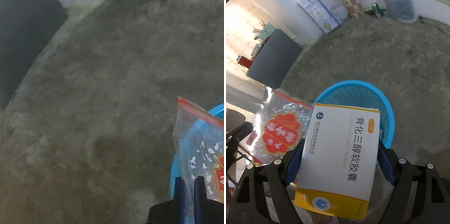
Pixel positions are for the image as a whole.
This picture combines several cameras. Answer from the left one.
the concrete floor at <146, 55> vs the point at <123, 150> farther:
concrete floor at <146, 55>
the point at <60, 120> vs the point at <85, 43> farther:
point at <85, 43>
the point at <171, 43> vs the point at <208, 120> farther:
point at <171, 43>
